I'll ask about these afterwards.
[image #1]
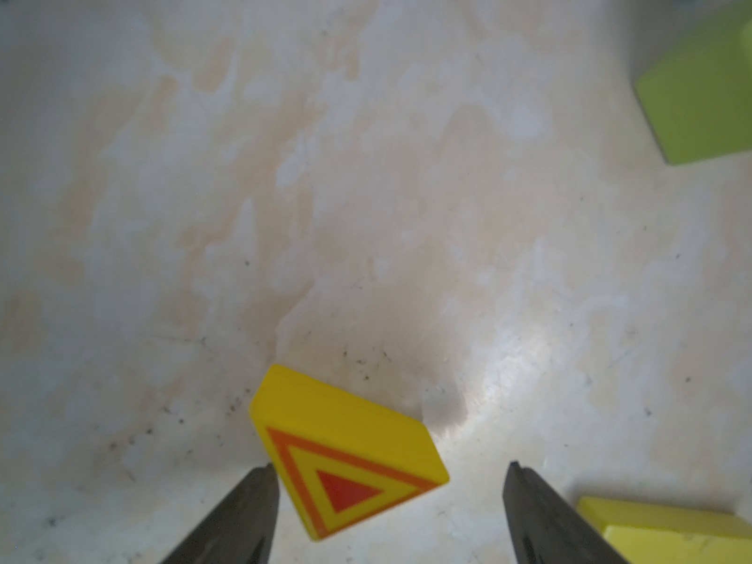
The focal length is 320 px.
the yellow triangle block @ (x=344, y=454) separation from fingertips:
2.8 cm
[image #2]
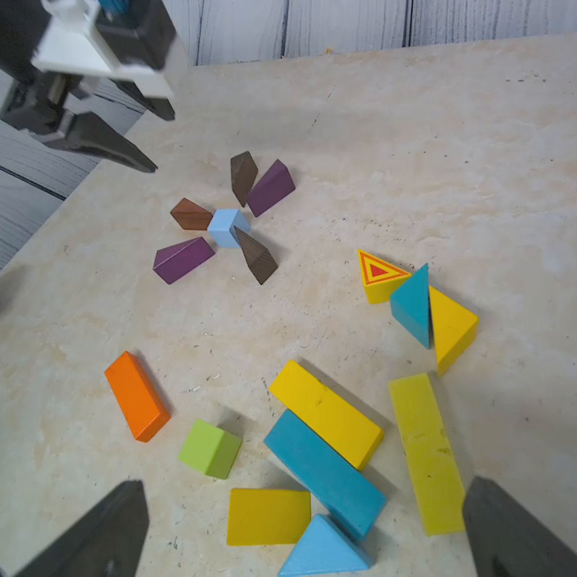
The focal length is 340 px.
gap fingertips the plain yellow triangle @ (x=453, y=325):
16.9 cm
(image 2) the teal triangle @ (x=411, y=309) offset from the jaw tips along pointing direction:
15.4 cm
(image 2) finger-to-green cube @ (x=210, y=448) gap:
16.9 cm
